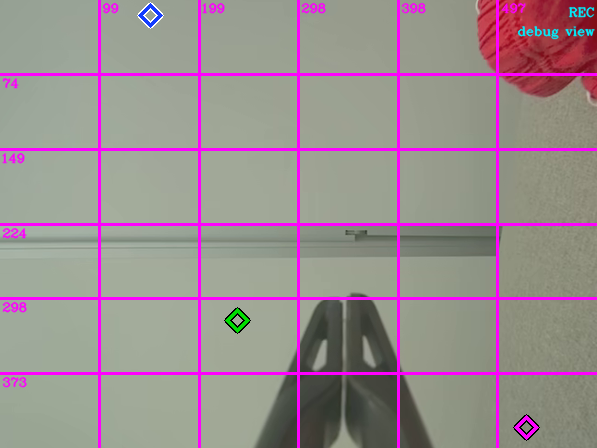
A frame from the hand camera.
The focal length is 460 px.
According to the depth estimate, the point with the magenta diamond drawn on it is 31 centimeters from the camera.
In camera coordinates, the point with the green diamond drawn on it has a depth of 82 centimeters.
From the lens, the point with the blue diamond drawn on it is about 65 centimeters away.
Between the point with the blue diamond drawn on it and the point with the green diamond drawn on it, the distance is 49 centimeters.
